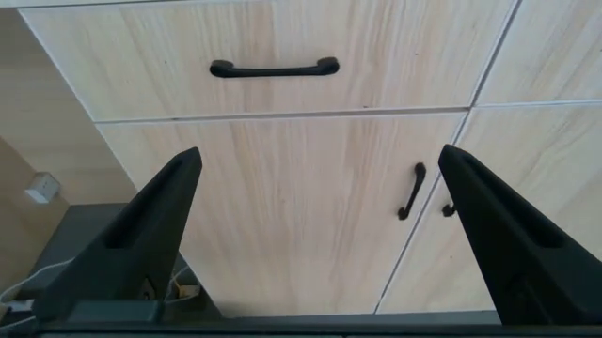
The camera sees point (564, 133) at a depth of 18 inches.
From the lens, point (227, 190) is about 20 inches away.
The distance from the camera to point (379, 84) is 14 inches.
